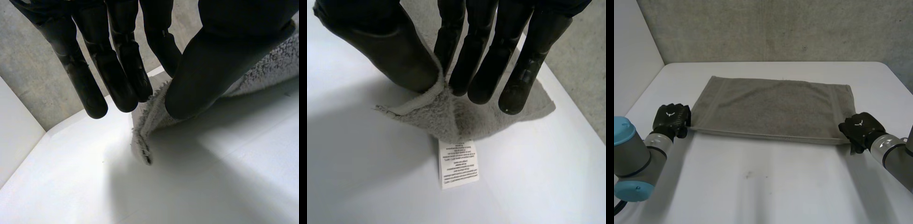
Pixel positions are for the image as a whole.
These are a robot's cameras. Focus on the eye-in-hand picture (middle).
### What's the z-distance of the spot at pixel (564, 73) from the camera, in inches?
23.1 in

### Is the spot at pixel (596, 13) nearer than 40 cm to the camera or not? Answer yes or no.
no

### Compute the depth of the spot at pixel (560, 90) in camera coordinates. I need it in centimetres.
57.2 cm

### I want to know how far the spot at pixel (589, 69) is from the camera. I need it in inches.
21.5 in

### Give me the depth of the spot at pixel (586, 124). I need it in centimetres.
56.2 cm

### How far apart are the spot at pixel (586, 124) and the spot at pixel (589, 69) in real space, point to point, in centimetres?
16.7 cm

